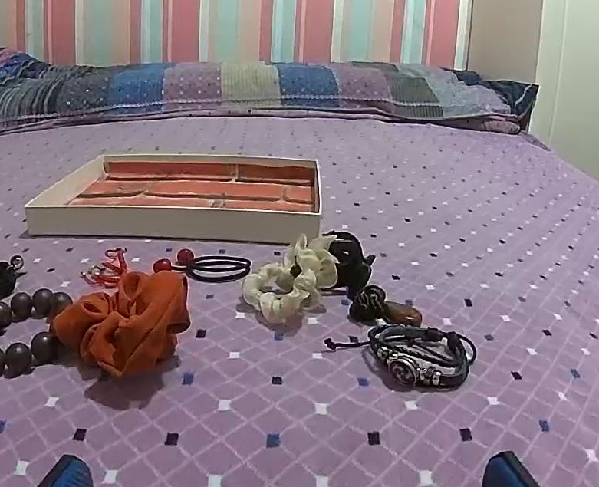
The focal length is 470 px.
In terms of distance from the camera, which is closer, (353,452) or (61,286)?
(353,452)

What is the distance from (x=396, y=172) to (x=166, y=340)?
0.610m

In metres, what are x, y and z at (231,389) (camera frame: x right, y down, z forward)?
(-0.040, 0.086, 0.268)

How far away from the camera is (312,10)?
180.9 cm

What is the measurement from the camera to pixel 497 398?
0.267 m

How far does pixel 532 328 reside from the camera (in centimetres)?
34.7

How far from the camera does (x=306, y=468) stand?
219mm

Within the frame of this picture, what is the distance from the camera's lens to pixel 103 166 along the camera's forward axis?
695 mm

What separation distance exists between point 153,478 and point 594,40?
1753mm

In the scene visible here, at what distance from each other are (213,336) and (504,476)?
253 millimetres

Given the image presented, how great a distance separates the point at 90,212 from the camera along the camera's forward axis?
1.563ft

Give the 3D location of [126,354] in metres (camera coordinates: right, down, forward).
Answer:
(-0.095, 0.059, 0.243)

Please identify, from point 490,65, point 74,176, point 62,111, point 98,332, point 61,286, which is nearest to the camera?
point 98,332

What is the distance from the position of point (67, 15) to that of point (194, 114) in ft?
3.435

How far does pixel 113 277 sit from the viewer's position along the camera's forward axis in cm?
38.8

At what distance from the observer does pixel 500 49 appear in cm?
159.0

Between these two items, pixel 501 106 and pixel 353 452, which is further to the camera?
pixel 501 106

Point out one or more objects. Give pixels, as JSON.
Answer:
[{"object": "cream scrunchie", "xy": [291, 283]}, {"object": "black leather bracelet", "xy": [422, 353]}]
